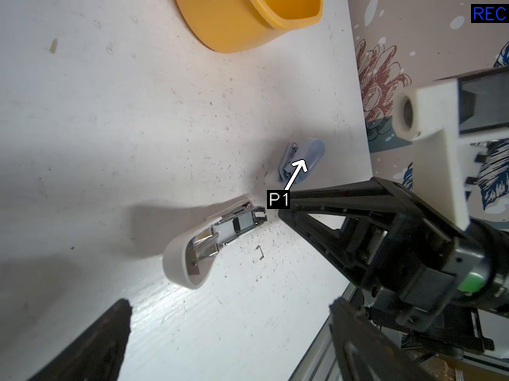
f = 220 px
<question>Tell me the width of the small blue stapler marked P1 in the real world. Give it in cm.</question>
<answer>4.0</answer>
